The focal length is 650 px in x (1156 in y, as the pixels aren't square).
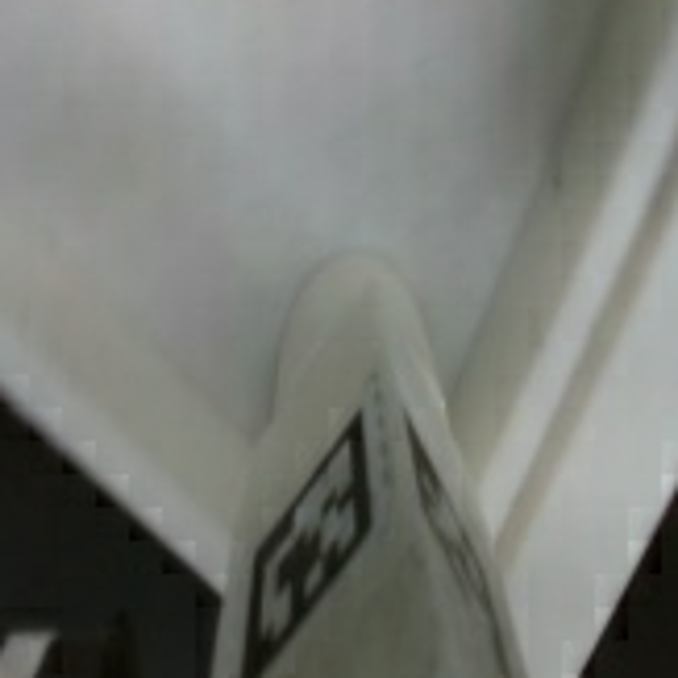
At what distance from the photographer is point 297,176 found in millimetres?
139

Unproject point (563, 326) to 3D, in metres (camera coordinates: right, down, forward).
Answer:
(0.041, -0.001, 0.118)

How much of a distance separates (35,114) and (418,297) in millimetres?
81

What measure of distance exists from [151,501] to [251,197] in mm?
41

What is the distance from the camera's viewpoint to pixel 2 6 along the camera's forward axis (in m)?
0.13

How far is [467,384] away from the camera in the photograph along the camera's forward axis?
14.3cm

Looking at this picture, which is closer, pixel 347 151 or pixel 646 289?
pixel 646 289

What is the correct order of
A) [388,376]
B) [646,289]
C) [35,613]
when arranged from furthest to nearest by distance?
[35,613] → [646,289] → [388,376]

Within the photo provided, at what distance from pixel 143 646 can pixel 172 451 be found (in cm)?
4.9

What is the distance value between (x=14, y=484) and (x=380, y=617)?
4.59 inches

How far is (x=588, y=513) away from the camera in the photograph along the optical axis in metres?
0.12

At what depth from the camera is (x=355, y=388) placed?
0.276ft

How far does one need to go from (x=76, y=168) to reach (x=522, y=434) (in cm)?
9.4

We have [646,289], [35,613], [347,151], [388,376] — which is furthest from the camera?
[35,613]

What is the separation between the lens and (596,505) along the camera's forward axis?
0.409ft

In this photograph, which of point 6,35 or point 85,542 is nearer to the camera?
point 6,35

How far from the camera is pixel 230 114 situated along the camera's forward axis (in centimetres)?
13.6

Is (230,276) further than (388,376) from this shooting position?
Yes

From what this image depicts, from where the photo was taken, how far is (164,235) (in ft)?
0.46

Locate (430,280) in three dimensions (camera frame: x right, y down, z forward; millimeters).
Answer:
(20, -7, 143)

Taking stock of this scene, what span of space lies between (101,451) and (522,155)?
0.09 m

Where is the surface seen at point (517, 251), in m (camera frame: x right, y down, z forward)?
(0.039, -0.011, 0.142)

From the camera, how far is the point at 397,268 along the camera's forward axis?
14.3 cm
